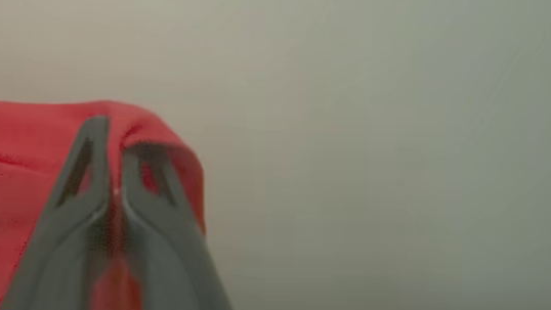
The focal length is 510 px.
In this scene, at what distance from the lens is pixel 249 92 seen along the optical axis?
357 millimetres

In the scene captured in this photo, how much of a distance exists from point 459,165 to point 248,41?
16.0cm

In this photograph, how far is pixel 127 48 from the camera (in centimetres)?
34.5

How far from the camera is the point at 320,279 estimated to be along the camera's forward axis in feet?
1.416

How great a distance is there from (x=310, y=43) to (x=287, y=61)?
1.9 cm

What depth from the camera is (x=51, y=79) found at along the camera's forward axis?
36.2cm

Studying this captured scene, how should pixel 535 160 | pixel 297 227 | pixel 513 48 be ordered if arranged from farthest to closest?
pixel 297 227 → pixel 535 160 → pixel 513 48

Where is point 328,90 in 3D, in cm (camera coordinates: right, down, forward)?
(3.4, -4.4, 35.3)

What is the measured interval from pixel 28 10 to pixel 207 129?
16.1 centimetres

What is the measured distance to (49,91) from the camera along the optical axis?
1.202ft

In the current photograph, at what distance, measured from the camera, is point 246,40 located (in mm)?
339

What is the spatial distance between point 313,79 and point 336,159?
0.062 meters

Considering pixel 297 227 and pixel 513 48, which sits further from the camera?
pixel 297 227

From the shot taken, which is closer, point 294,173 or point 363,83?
point 363,83

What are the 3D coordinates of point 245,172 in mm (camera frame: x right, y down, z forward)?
(-23, 12, 388)

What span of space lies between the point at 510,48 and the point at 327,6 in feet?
0.351

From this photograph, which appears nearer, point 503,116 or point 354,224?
point 503,116

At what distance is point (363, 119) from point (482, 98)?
0.070m

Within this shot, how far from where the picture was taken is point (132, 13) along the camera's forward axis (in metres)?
0.333

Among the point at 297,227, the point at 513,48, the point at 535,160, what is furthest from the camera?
the point at 297,227

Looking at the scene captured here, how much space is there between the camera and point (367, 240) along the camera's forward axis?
409 mm

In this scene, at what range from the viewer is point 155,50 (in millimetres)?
345

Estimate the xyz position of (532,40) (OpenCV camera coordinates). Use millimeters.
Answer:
(144, -68, 332)
